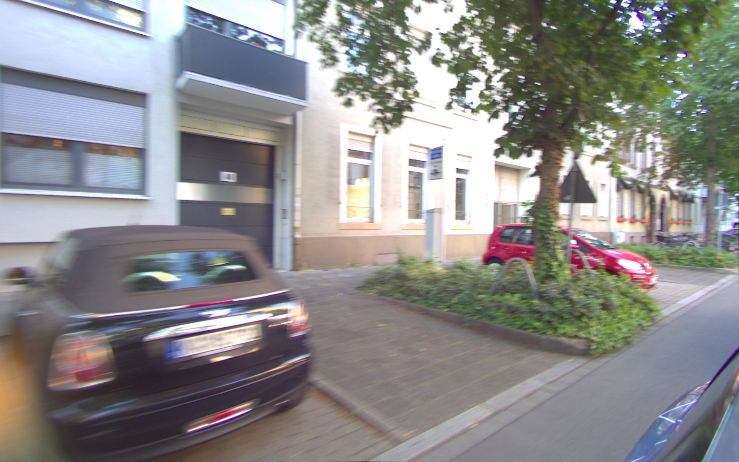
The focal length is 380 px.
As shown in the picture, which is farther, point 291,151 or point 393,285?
point 291,151

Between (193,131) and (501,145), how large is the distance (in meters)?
6.50

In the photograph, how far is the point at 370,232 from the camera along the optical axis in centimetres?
1105

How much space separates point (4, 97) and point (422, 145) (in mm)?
10062

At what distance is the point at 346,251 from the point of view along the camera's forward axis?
413 inches

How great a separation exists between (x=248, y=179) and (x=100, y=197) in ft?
10.6

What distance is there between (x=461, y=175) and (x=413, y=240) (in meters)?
3.52

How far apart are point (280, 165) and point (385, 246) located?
151 inches

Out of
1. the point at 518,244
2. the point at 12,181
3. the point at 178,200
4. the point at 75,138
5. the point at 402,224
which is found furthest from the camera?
the point at 402,224

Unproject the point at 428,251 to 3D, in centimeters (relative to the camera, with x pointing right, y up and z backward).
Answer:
(149, -55, -894)

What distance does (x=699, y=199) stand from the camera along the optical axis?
38761 mm

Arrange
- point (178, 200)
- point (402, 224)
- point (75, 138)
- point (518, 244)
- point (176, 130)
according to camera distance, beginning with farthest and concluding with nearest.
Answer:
1. point (402, 224)
2. point (518, 244)
3. point (178, 200)
4. point (176, 130)
5. point (75, 138)

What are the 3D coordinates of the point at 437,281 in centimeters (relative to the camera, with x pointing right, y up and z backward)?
(130, -94, -677)

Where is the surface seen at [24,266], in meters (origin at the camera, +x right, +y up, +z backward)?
(-2.94, -0.33, -3.30)

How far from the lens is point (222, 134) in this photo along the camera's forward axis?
8.82 meters

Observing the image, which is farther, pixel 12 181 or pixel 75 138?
pixel 75 138

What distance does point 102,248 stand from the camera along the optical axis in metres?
2.36

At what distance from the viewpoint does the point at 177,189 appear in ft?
27.5

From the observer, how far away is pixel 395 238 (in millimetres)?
11636

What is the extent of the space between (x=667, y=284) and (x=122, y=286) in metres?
11.5

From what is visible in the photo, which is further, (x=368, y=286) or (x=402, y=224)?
(x=402, y=224)

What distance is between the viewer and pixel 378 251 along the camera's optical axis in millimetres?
11213

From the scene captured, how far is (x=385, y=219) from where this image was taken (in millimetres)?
11437
